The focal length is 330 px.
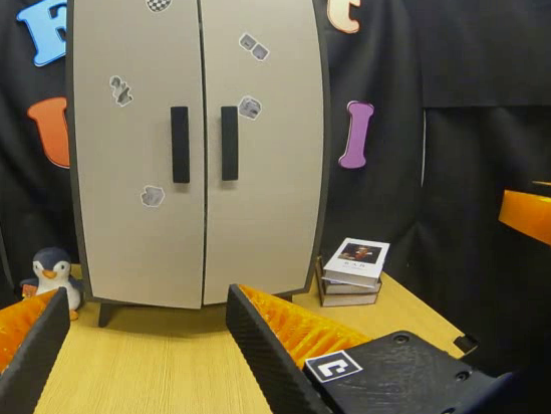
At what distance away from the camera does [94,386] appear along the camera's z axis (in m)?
0.516

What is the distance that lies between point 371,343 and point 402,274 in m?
1.669

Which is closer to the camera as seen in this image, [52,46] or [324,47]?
[324,47]

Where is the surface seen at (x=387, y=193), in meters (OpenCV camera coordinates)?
(0.515, -0.047, 1.399)

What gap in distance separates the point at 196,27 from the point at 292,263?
58.1 cm

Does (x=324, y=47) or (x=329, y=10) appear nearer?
(x=324, y=47)

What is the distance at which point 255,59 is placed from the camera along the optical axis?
0.527 m

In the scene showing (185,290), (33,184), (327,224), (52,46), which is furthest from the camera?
(327,224)

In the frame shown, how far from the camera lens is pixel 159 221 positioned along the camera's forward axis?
0.575 meters

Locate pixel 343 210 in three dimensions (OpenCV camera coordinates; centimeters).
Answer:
(29.3, 2.4, 135.6)

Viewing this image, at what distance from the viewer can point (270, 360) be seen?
0.109 meters

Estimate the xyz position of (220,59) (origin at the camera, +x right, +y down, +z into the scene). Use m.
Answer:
(-0.083, -0.289, 0.502)

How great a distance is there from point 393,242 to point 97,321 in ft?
4.256

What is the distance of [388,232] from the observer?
1.472 m

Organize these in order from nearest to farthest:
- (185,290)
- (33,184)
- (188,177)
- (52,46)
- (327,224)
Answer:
(188,177)
(185,290)
(52,46)
(33,184)
(327,224)

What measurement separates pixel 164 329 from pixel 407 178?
120.0 cm

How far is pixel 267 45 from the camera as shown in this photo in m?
0.527

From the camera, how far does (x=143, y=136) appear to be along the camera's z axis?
51.1cm

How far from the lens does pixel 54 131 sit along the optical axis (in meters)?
0.934

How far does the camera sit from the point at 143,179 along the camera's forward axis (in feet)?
1.772

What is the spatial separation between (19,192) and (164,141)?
92.7cm

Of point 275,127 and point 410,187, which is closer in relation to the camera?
point 275,127

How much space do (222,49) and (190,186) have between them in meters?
0.287
